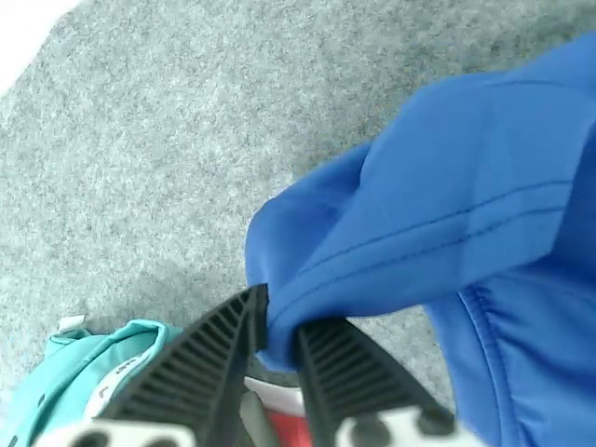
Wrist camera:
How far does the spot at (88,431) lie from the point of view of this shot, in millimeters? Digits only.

72

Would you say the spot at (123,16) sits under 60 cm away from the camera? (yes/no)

Yes

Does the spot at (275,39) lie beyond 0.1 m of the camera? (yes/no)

Yes

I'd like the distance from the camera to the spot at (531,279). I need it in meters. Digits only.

0.17

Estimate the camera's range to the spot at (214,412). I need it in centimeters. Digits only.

8

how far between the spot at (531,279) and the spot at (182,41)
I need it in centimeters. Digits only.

22

